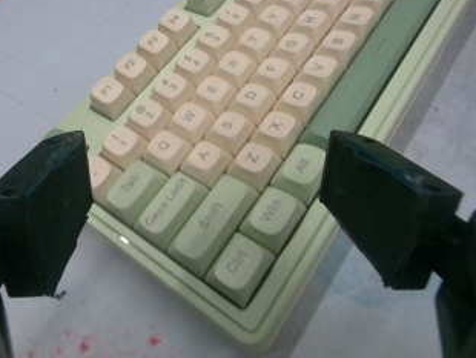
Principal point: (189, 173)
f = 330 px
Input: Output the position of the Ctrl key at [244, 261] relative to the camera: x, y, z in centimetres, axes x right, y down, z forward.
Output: (2.0, 3.1, 11.9)
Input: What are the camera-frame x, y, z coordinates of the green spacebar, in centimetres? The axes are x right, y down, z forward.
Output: (6.7, -2.8, 14.2)
